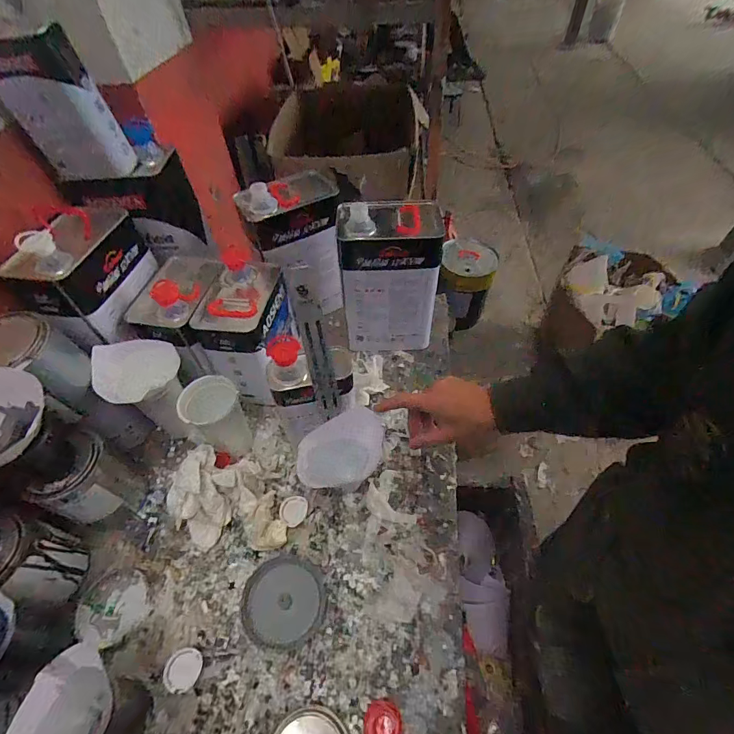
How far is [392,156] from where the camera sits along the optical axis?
3.264ft

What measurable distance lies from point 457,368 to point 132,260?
592mm

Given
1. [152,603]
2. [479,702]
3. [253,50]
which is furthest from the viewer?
[253,50]

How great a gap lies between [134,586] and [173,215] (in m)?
0.588

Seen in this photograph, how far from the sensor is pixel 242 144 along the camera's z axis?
1051 mm

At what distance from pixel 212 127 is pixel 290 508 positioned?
3.173 ft

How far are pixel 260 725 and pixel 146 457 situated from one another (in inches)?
16.12

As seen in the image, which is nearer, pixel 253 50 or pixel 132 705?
pixel 132 705

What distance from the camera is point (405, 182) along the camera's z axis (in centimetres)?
106.0

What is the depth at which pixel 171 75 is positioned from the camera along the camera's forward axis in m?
0.870

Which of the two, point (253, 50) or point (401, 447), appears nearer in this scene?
point (401, 447)

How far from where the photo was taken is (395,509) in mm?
601

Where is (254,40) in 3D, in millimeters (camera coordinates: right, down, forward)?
(-263, -764, 929)

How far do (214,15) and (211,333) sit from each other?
797 millimetres

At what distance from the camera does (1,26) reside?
1.670ft

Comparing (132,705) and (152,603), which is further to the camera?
(152,603)

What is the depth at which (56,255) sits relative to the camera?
538mm

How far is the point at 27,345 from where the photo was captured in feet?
1.641

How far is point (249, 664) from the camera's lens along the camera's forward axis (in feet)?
1.612

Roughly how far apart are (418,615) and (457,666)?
0.228 ft

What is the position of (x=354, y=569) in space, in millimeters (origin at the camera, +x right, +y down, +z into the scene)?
(-17, 279, 547)

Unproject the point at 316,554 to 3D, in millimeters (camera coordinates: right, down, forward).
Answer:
(-71, 264, 559)

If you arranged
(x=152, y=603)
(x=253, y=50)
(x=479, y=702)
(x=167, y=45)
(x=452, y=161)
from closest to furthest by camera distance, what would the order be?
(x=152, y=603) < (x=479, y=702) < (x=167, y=45) < (x=253, y=50) < (x=452, y=161)
